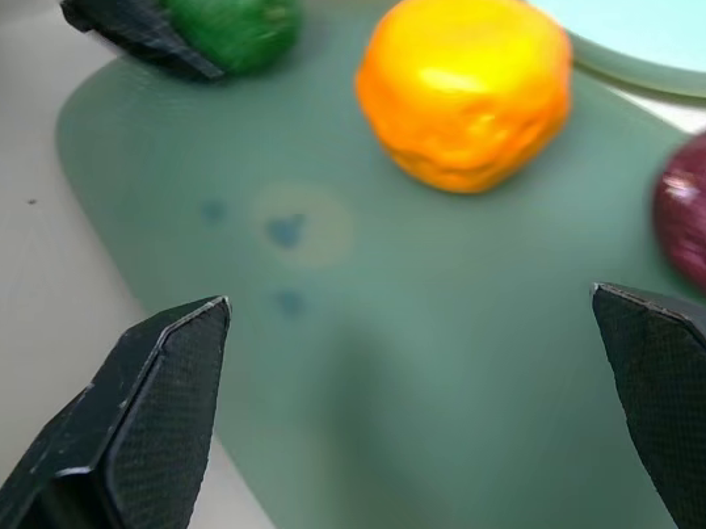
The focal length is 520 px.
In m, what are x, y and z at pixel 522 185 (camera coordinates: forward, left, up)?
(0.195, -0.064, 0.030)

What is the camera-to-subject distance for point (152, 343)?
0.073 metres

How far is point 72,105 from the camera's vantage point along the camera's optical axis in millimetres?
248

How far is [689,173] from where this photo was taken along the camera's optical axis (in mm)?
145

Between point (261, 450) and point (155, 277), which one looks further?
point (155, 277)

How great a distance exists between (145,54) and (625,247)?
8.57 inches

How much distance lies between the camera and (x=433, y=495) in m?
0.133

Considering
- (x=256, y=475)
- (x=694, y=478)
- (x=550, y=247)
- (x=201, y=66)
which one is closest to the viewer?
(x=694, y=478)

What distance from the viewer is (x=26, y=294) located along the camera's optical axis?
0.623 ft

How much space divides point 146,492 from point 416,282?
0.402ft

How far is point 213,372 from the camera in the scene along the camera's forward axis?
0.292 ft

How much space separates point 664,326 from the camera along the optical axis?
77 millimetres

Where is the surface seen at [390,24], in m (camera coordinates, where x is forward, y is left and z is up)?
(0.177, -0.013, 0.082)

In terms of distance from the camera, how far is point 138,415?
6.3 cm

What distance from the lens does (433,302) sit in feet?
0.555

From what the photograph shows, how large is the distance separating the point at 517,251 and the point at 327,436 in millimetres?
89

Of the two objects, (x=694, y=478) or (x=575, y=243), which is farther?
(x=575, y=243)

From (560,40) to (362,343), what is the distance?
0.393 feet

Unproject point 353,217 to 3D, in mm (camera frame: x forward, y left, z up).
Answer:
(194, 0, 17)

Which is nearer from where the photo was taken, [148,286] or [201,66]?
[148,286]

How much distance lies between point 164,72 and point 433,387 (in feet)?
0.661

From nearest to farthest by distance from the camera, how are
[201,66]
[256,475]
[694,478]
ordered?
[694,478]
[256,475]
[201,66]

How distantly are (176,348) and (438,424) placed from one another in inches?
3.60
